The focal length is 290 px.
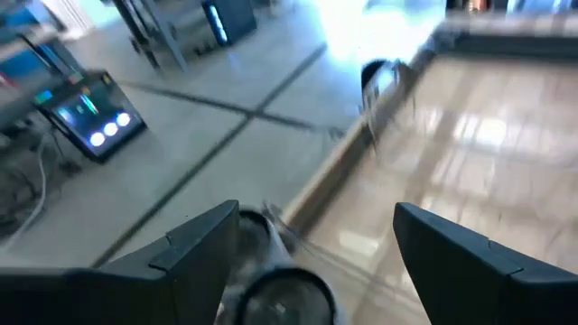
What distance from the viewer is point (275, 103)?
85.23 inches

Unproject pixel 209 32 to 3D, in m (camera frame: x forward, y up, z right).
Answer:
(3.551, 1.614, -1.000)

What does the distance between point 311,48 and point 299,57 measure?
6.90 inches

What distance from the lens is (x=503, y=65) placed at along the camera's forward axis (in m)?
0.49

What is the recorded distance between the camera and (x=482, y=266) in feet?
0.21

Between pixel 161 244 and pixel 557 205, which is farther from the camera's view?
pixel 557 205

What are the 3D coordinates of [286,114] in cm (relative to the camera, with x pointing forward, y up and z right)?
(202.9, 35.2, -3.6)

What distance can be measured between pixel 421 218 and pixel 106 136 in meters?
2.55

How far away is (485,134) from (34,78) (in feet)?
9.38

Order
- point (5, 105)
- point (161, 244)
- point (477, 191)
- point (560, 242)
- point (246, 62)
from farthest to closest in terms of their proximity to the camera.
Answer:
1. point (246, 62)
2. point (5, 105)
3. point (477, 191)
4. point (560, 242)
5. point (161, 244)

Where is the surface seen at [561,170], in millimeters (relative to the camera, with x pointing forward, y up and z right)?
(334, -6, 311)

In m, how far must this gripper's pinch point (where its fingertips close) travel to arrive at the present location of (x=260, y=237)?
0.08

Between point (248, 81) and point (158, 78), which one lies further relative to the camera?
point (158, 78)

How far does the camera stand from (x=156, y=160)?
6.658ft

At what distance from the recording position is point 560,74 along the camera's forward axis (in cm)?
44.4

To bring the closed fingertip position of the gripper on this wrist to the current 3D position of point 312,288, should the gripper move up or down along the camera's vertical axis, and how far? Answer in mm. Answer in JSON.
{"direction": "down", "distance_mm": 44}

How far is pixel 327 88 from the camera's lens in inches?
84.31

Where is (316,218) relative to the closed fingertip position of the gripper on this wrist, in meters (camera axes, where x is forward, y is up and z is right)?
(0.261, -0.048, 0.021)

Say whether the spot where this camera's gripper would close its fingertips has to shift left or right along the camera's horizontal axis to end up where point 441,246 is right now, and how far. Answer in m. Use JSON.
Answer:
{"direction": "right", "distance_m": 0.030}

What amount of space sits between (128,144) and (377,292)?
2425 mm

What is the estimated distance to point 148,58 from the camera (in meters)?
3.40

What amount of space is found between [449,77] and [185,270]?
1.845 feet

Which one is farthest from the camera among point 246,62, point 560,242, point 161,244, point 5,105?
point 246,62

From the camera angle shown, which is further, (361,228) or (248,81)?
(248,81)

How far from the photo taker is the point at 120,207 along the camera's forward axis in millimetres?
1772

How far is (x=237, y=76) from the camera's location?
265.5 centimetres

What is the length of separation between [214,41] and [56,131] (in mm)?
1868
